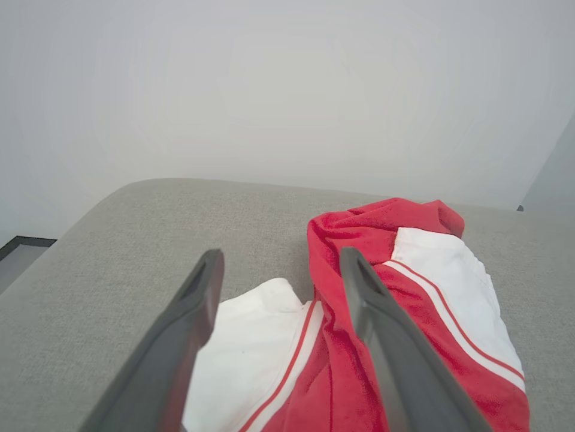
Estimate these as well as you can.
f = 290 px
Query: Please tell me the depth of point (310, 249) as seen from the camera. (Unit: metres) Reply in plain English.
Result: From where the picture was taken, point (310, 249) is about 0.270m away.
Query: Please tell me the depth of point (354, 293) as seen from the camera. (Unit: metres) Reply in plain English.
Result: From where the picture was taken, point (354, 293) is about 0.086m away.
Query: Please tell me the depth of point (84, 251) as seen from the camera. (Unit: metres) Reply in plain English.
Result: From where the picture was taken, point (84, 251) is about 0.343m away.
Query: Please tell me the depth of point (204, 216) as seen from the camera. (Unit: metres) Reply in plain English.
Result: From where the picture was taken, point (204, 216) is about 0.402m away.
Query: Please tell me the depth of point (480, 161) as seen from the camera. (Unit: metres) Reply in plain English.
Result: From where the picture was taken, point (480, 161) is about 0.678m away.
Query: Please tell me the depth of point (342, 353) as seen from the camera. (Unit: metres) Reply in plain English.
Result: From where the picture was taken, point (342, 353) is about 0.203m away.
